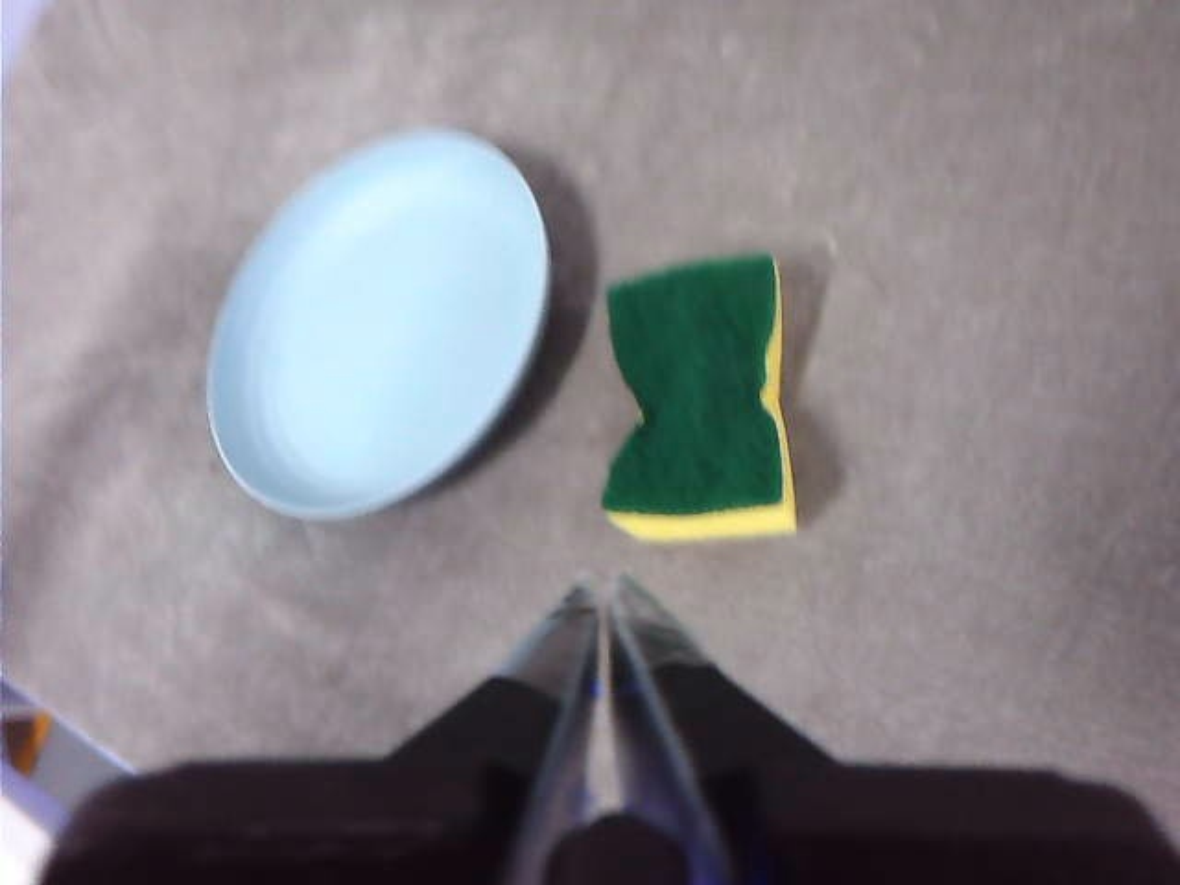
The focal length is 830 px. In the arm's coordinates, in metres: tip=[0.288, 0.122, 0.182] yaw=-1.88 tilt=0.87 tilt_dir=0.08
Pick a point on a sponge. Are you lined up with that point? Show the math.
Sponge: pixel (703, 465)
Spot straight below the gripper: (814, 713)
Gap right in the image ≈ -0.023 m
Gap up in the image ≈ 0.079 m
Image right, in the arm's axes = (cos(yaw), sin(yaw)) = (cos(-1.88), sin(-1.88)) = (-0.304, -0.953)
Image up, in the arm's axes = (-sin(yaw), cos(yaw)) = (0.953, -0.304)
Move = gap right * image right + gap up * image up = -0.023 * (-0.304, -0.953) + 0.079 * (0.953, -0.304) = (0.082, -0.002) m
Goal = tip + move = (0.288, 0.122) + (0.082, -0.002) = (0.370, 0.120) m
Distance to move = sqrt(0.082^2 + (-0.002)^2) = 0.082 m
Lined up (within 0.02 m)? 0.082 >= 0.02, so no
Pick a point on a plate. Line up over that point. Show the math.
Plate: pixel (378, 330)
Spot straight below the gripper: (814, 713)
Gap right in the image ≈ -0.199 m
Gap up in the image ≈ 0.190 m
Image right, in the arm's axes = (cos(yaw), sin(yaw)) = (cos(-1.88), sin(-1.88)) = (-0.304, -0.953)
Image up, in the arm's axes = (-sin(yaw), cos(yaw)) = (0.953, -0.304)
Move = gap right * image right + gap up * image up = -0.199 * (-0.304, -0.953) + 0.190 * (0.953, -0.304) = (0.242, 0.132) m
Goal = tip + move = (0.288, 0.122) + (0.242, 0.132) = (0.530, 0.254) m
Distance to move = sqrt(0.242^2 + 0.132^2) = 0.276 m
Lined up before moving (within 0.02 m)? 0.276 >= 0.02, so no
